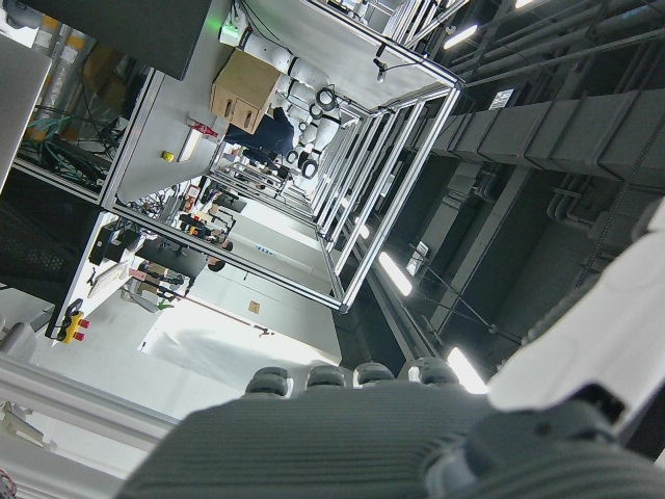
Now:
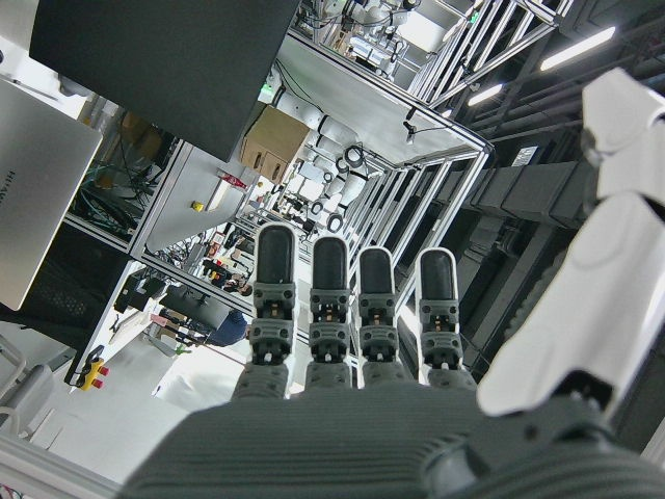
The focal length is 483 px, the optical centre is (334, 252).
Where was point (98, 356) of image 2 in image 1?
[77, 309]
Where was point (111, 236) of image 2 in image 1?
[80, 188]
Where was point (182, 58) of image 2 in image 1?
out of view
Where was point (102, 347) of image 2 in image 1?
[81, 300]
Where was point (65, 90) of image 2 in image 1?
[13, 22]
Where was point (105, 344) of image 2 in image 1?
[84, 297]
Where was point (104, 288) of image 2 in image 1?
[78, 241]
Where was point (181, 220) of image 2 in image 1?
[152, 171]
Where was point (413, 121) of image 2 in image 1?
[383, 58]
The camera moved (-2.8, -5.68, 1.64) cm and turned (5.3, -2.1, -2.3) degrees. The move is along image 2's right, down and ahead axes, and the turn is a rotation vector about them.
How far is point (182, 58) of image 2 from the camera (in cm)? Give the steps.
Same point in image 1: out of view, so can't triangulate
Depth by eye ≈ 63.4 cm
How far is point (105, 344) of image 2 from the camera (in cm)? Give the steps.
Same point in image 1: (84, 297)
Lens distortion: small
Corrected for the turn = (84, 297) rotated by (-5.3, 2.1, 2.3) degrees = (101, 332)
Shift in y = 332 - 344 = -12 px
Pixels from centre = 332 - 252 = 80 px
Depth = (focal length × move down - pixels from centre × move ahead) / shift = (483 × (-5.68) - 80 × 1.64) / (-12) = (-2743.44 - 131.2) / (-12) = -2874.64 / (-12) = 239.6 cm
